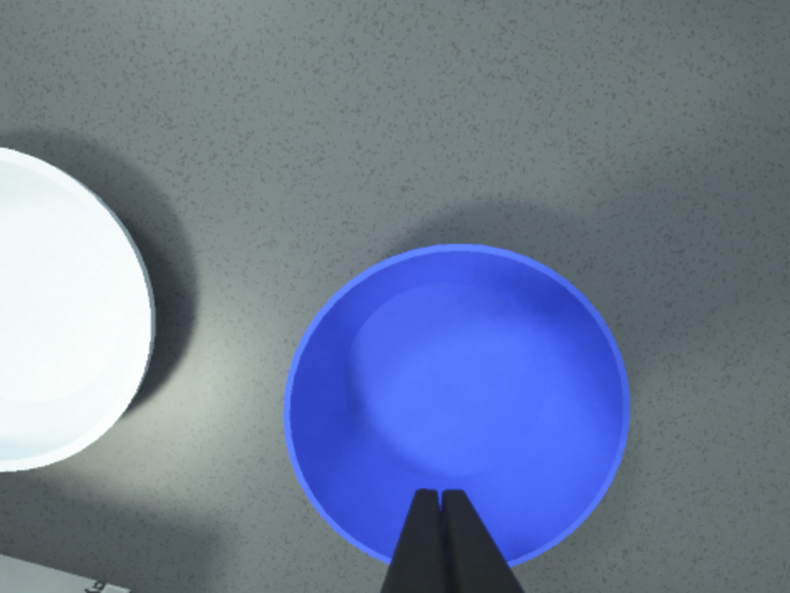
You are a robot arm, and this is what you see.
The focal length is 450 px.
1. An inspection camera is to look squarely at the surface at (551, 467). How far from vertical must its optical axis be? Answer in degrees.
62°.
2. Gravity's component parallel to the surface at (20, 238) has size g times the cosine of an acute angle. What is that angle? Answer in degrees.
90°.
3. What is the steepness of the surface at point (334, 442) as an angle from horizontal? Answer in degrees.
60°.
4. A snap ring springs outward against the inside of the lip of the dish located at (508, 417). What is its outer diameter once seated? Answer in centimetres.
11.7 cm.
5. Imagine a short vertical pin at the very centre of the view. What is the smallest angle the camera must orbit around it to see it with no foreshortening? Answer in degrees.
81°.
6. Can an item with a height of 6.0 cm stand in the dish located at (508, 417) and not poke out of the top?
No.
